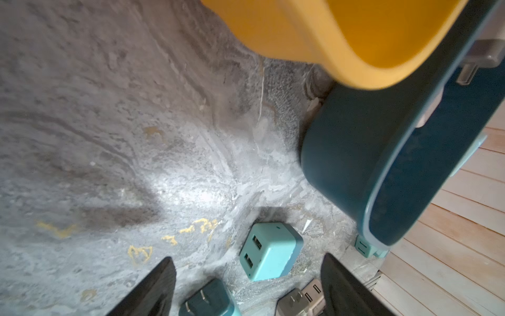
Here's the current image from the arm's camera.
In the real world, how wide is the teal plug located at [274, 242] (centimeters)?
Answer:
Approximately 4.9 cm
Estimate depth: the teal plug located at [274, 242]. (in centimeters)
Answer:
Approximately 14.1 cm
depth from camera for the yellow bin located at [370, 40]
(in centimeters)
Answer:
Approximately 7.5 cm
